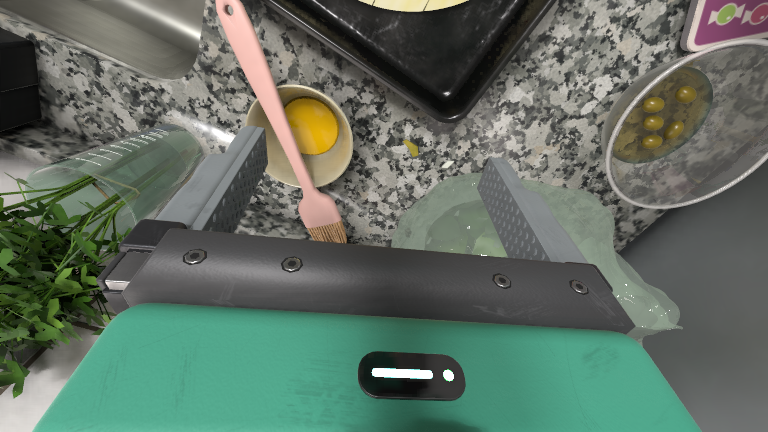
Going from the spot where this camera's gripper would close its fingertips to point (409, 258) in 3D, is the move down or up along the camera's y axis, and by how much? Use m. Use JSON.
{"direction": "down", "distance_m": 0.039}

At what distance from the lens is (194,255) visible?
0.069 meters

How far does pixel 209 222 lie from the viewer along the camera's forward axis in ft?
0.322

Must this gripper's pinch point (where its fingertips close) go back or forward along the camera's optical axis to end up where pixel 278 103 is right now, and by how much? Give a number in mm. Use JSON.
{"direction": "forward", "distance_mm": 120}

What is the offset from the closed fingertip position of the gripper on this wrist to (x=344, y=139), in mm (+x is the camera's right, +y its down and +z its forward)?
(-40, -53, 177)

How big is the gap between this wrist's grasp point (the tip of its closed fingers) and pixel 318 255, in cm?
9.6

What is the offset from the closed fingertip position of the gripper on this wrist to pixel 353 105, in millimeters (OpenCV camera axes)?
(-31, -93, 185)

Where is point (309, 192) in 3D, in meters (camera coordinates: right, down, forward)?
(-0.078, -0.025, 0.331)

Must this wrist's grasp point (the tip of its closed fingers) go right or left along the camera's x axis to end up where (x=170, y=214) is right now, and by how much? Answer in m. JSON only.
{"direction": "left", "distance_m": 0.062}

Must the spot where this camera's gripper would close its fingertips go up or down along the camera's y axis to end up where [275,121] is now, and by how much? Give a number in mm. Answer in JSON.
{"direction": "up", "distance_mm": 58}

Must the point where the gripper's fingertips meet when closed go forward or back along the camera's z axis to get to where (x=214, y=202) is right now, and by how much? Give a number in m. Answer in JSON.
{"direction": "back", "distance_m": 0.059}

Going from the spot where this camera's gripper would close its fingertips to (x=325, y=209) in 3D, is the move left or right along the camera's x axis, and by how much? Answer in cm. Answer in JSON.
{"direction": "left", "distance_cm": 6.0}

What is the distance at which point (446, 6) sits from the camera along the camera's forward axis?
0.292 m

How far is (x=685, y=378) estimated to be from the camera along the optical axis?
34.2 centimetres

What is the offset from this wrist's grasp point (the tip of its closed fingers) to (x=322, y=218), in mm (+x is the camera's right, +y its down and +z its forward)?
(-65, 31, 184)

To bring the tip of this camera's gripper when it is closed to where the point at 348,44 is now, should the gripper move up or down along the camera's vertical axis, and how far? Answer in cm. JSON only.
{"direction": "up", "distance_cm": 13.0}

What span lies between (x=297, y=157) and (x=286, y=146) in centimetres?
1.4

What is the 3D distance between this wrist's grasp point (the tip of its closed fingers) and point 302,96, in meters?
0.209

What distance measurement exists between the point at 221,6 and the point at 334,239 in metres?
0.234
